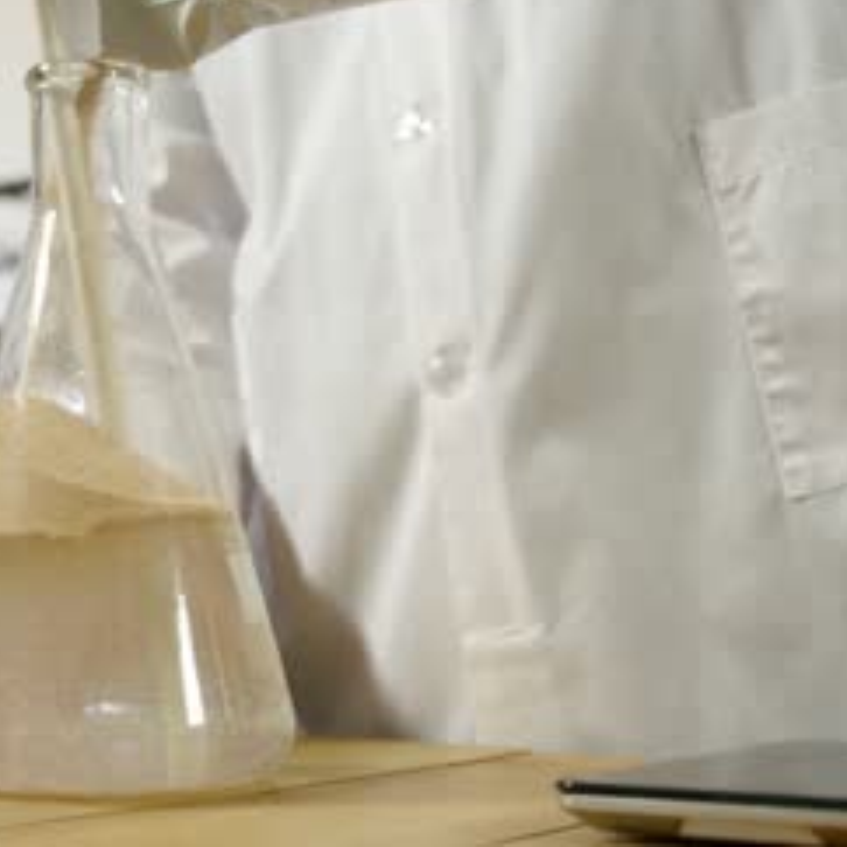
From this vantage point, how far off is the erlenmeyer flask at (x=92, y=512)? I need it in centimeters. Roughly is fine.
90 cm
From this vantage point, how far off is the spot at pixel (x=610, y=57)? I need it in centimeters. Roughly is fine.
118 cm
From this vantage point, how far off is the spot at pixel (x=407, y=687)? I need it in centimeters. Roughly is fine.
123 cm
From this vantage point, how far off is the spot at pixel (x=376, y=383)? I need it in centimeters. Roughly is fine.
127 cm
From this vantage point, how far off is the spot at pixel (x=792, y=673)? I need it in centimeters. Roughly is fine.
113 cm
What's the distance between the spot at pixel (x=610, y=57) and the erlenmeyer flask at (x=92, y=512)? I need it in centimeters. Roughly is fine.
41 cm
